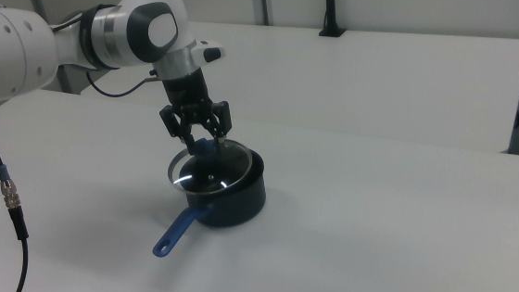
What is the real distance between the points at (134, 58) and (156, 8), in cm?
8.7
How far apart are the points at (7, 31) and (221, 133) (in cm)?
46.9
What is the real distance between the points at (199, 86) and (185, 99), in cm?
3.4
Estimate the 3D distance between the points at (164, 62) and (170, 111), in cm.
13.1
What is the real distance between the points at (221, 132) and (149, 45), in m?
0.237
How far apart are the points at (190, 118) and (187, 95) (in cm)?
6.4
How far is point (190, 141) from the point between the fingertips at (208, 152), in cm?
4.1
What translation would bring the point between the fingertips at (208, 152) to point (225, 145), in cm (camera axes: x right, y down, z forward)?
3.5, -1.4, -2.3
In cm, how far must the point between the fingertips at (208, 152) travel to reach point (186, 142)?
4.6
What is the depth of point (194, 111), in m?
1.032
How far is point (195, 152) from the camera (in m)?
1.112
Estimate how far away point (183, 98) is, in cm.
100.5
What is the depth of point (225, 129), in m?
1.038
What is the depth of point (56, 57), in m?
0.711
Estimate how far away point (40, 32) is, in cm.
68.4
